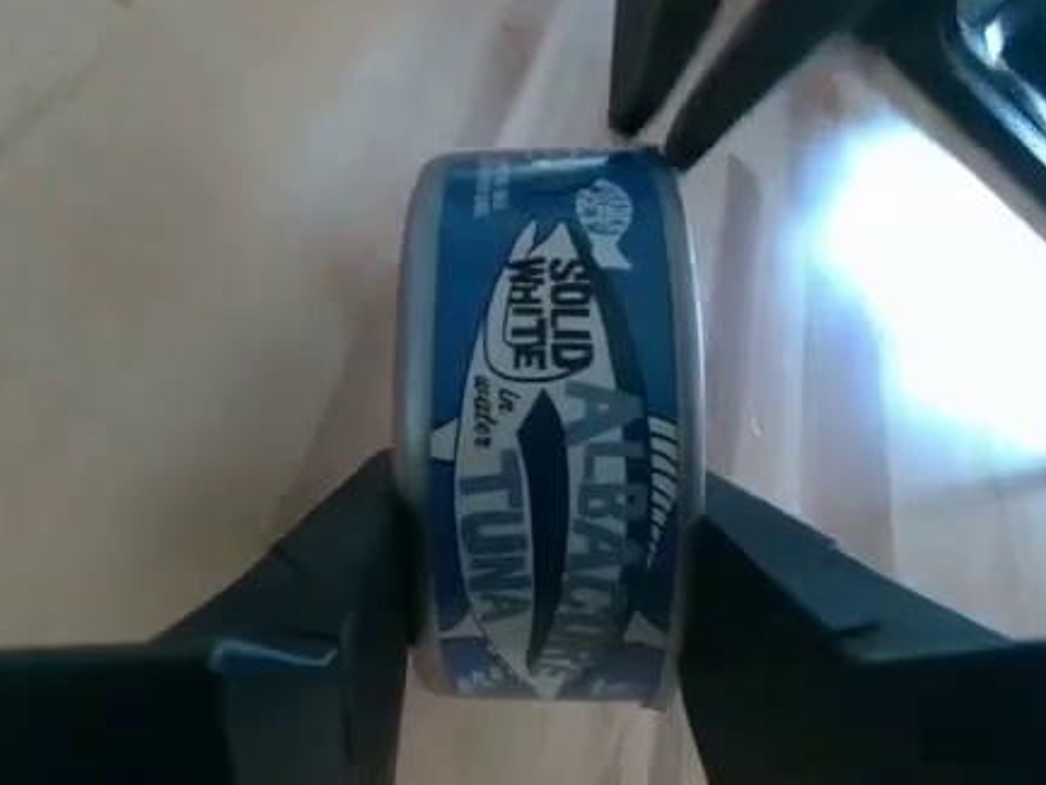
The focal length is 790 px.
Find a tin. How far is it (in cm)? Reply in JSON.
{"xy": [547, 353], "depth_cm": 8.7}
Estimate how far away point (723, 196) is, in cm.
29.3
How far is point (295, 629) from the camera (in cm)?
6.1
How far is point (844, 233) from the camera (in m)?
0.34
